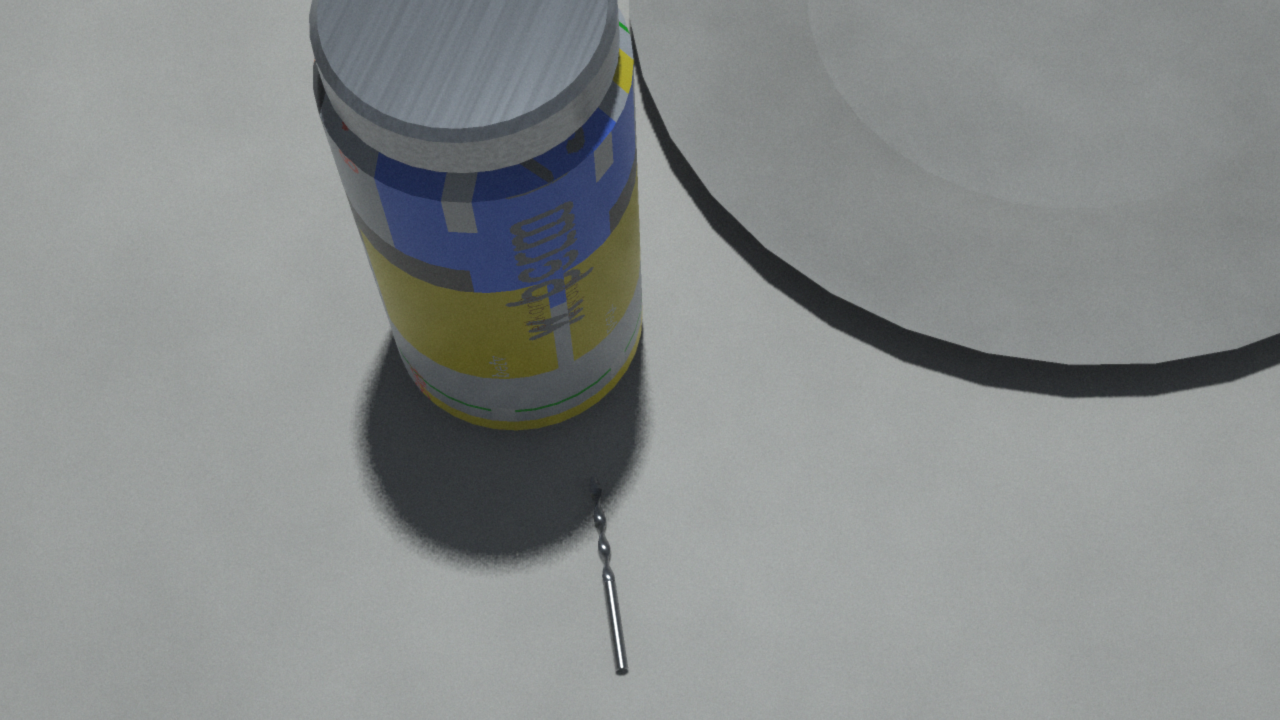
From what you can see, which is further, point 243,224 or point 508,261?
point 243,224

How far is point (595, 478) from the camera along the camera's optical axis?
1.469 ft

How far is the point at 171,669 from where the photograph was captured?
43.0 centimetres

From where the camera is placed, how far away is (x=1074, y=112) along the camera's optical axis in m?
0.492

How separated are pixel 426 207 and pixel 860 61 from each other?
197 millimetres

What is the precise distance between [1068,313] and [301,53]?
0.238 metres

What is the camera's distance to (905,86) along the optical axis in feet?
1.631

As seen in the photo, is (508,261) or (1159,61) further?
(1159,61)

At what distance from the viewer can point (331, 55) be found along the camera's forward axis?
335 millimetres

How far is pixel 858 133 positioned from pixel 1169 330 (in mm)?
104

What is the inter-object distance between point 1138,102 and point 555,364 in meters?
0.197

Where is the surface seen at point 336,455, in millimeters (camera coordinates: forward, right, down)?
(455, -81, 26)

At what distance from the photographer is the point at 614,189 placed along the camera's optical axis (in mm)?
371

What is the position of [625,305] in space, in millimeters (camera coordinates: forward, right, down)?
(425, -4, -14)

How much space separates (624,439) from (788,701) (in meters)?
0.082

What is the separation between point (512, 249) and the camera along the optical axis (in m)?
0.363

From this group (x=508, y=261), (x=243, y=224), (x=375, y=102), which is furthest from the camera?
(x=243, y=224)

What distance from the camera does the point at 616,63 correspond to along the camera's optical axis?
1.142 feet

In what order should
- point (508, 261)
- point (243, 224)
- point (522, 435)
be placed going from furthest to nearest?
point (243, 224) → point (522, 435) → point (508, 261)

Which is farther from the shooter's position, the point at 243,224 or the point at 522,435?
the point at 243,224

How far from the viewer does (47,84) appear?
50.8cm

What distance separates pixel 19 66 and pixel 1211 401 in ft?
1.177

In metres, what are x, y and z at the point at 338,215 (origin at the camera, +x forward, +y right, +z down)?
(0.486, -0.086, -0.041)
